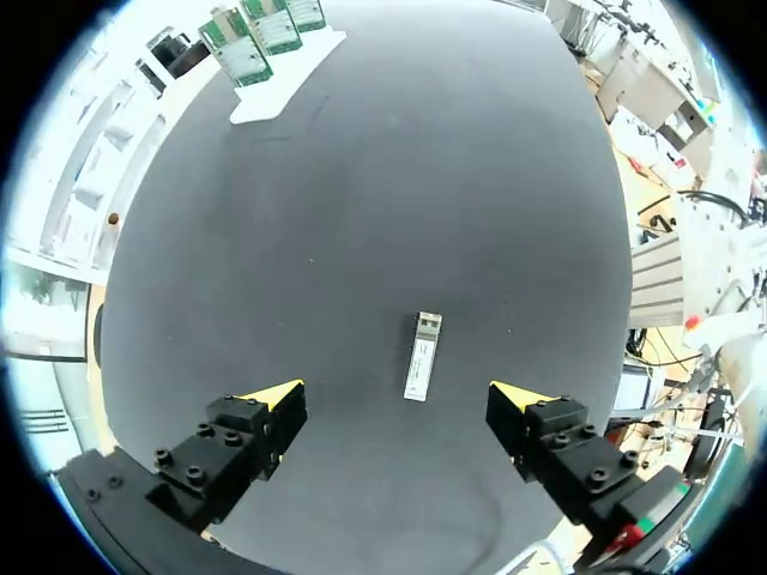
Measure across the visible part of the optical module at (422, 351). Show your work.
Actual size ≈ 5.8 cm
Opposite edges: (414, 401), (430, 312)
Size in pixels = √((430 − 414)² + (401 − 312)²) = 90 px
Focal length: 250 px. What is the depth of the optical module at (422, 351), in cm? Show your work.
Depth = focal length × actual size ÷ size in pixels = 250 × 5.8 ÷ 90 = 16.1 cm
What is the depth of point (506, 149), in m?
0.183
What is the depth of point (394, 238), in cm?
17.6
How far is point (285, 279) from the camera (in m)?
0.177
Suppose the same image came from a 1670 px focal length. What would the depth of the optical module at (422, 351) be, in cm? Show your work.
Depth = focal length × actual size ÷ size in pixels = 1670 × 5.8 ÷ 90 = 107.6 cm
